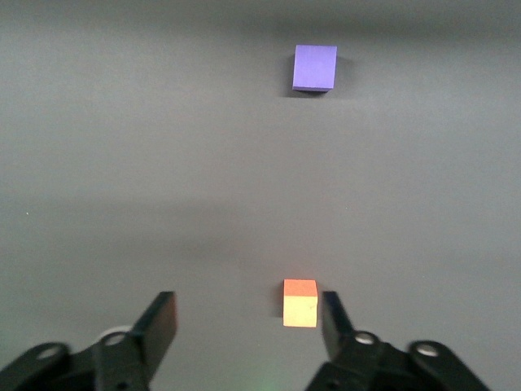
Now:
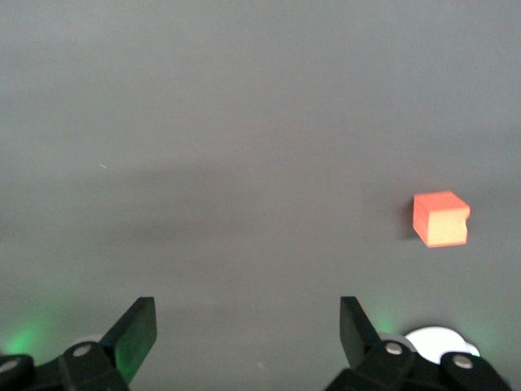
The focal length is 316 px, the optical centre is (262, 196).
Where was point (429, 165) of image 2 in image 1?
[296, 256]
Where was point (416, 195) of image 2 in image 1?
[286, 280]
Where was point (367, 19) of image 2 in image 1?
[245, 137]
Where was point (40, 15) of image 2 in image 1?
[0, 96]
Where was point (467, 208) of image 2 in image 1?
[318, 297]
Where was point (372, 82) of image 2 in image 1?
[249, 183]
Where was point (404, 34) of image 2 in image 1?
[274, 151]
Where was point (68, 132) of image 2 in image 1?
[5, 183]
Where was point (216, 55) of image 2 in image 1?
[129, 145]
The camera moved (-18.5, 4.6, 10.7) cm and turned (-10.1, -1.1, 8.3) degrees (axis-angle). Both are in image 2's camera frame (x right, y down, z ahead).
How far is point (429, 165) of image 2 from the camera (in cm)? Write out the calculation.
Match in image 1: (296, 256)
Lens distortion: small
Without the rotation = (296, 256) rotated by (10.1, 1.1, -8.3) degrees = (306, 194)
Shift in x = 306 - 429 = -123 px
Pixels from centre = 306 - 262 = 44 px
Depth = (focal length · move right - pixels from centre · move ahead) / shift = (316 · (-18.5) - 44 · 10.7) / (-123) = (-5846 - 470.8) / (-123) = -6316.8 / (-123) = 51.4 cm
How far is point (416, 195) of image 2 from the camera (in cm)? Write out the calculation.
Match in image 1: (286, 280)
Lens distortion: small
Without the rotation = (286, 280) rotated by (10.1, 1.1, -8.3) degrees = (299, 218)
Shift in x = 299 - 416 = -117 px
Pixels from centre = 299 - 262 = 37 px
Depth = (focal length · move right - pixels from centre · move ahead) / shift = (316 · (-18.5) - 37 · 10.7) / (-117) = (-5846 - 395.9) / (-117) = -6241.9 / (-117) = 53.3 cm
